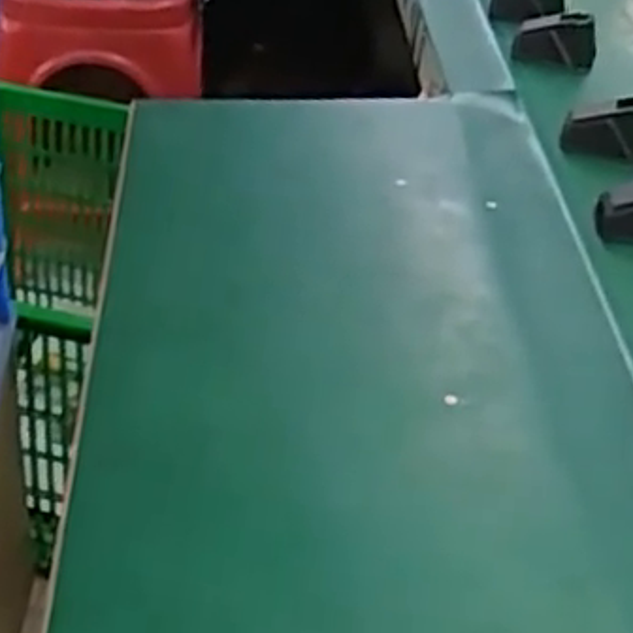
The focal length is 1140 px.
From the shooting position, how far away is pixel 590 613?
49.1 centimetres

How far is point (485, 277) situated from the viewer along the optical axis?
27.44 inches

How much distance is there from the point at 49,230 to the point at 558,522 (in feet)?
4.629

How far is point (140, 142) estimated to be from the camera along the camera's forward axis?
0.804 meters

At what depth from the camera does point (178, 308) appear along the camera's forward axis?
66.6 cm

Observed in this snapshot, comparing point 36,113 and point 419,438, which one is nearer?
point 419,438

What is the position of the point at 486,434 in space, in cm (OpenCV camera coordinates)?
(8.6, 5.9, 58.1)

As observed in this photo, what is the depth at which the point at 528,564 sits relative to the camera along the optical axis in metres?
0.507

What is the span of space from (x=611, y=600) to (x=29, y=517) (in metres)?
1.049

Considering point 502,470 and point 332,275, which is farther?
point 332,275

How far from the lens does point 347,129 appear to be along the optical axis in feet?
2.772

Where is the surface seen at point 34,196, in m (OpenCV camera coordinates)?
(-0.449, -0.190, 1.792)

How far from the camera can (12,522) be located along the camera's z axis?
1.400 m

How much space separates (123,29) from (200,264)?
1.105m

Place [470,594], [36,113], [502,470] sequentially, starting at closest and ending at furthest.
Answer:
[470,594] → [502,470] → [36,113]

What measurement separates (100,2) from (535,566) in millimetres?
1382

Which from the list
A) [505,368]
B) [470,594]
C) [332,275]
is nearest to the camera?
[470,594]

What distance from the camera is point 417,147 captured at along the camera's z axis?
2.692 ft

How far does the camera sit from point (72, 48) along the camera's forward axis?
1.719m

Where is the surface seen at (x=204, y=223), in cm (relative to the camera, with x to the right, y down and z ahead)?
(-7.4, -6.1, 74.6)

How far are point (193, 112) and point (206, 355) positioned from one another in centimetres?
28.5

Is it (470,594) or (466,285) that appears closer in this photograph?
(470,594)

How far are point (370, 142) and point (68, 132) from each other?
2.759ft
